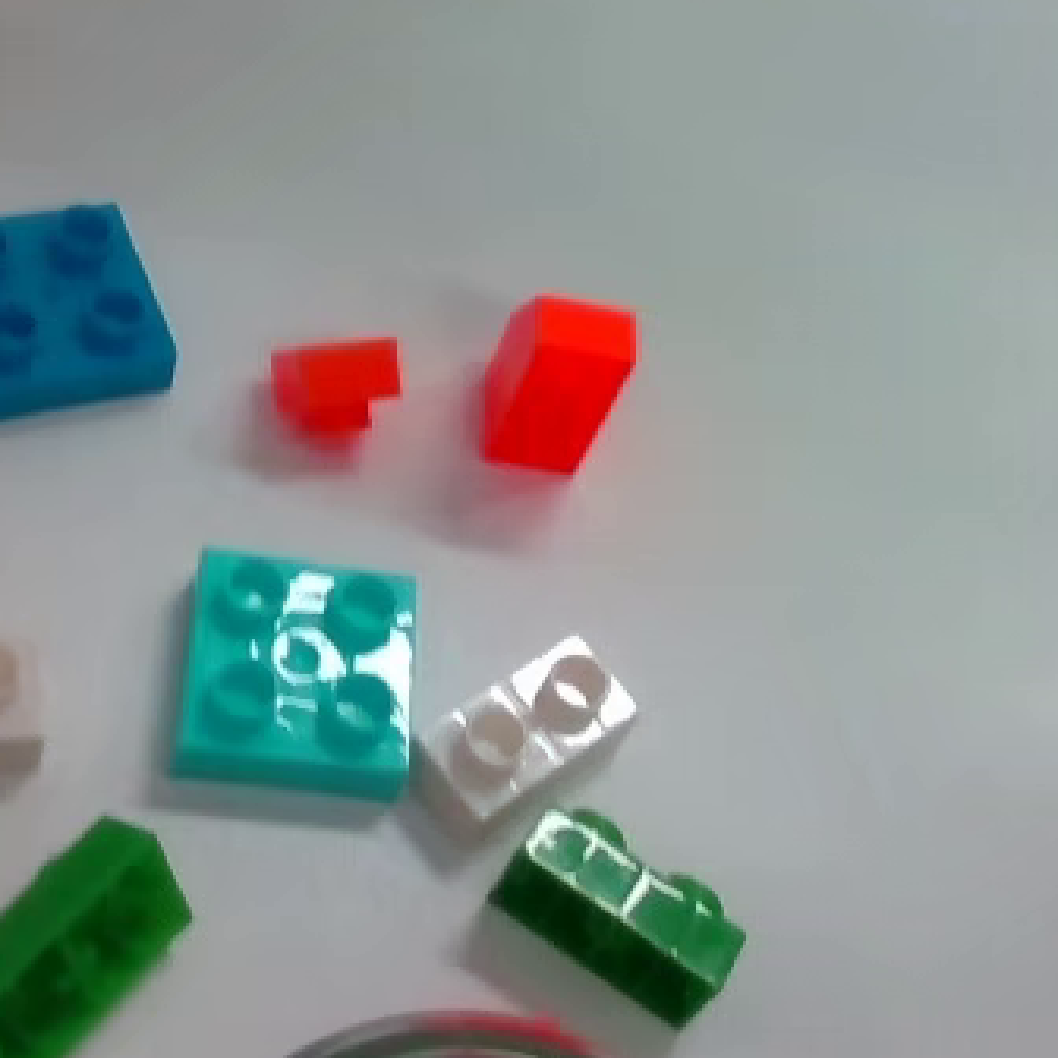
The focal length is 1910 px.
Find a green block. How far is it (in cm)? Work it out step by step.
Pixel: (39, 977)
Edge pixels: (7, 908), (110, 1010)
Size in pixels = √((110 − 7)² + (1010 − 908)²) = 145 px
Actual size ≈ 1.8 cm
Distance = focal length × actual size / size in pixels = 1910 × 1.8 / 145 = 23.7 cm
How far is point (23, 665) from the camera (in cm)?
24.7
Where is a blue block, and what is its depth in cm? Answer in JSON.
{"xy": [39, 300], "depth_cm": 28.7}
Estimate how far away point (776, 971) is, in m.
0.27
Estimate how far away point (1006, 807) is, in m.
0.29
